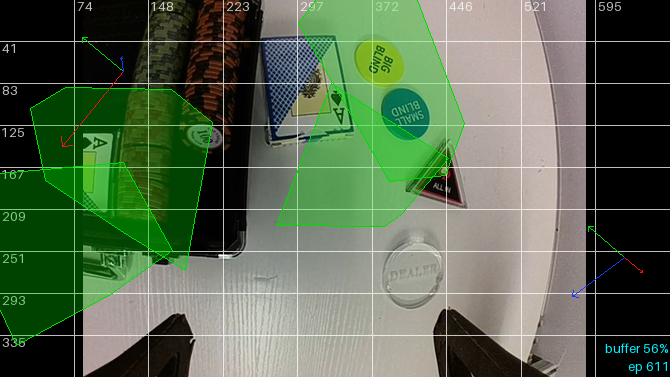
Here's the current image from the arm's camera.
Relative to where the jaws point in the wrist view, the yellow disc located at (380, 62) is 85 millimetres up.
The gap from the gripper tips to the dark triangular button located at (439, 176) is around 207 millimetres.
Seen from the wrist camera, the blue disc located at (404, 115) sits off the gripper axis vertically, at 38 millimetres up.
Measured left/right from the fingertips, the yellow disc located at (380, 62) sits 66 millimetres right.
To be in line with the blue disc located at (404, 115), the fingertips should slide 87 millimetres right.
